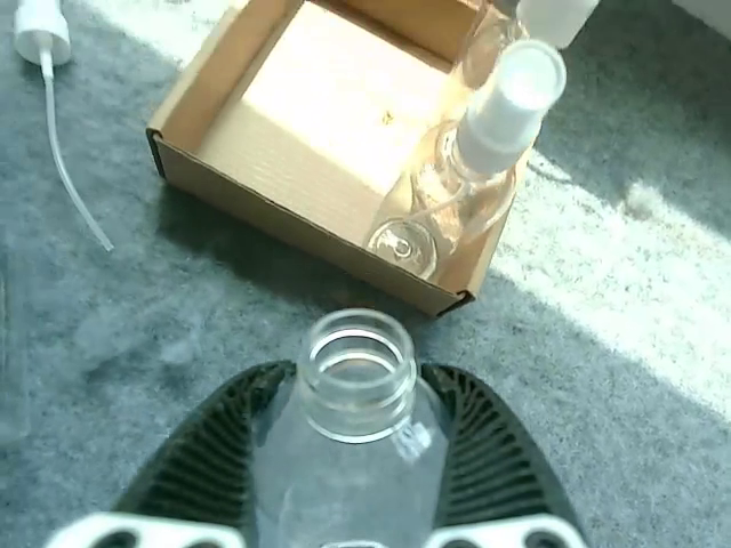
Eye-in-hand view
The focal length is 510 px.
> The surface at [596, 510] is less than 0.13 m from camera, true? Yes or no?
No.
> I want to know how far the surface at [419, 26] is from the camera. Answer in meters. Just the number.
0.300
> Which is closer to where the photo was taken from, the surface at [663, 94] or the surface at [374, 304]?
surface at [374, 304]
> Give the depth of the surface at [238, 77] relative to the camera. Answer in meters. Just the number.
0.269
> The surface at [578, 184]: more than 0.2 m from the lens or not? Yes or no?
Yes.
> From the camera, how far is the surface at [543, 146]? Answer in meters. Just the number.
0.307
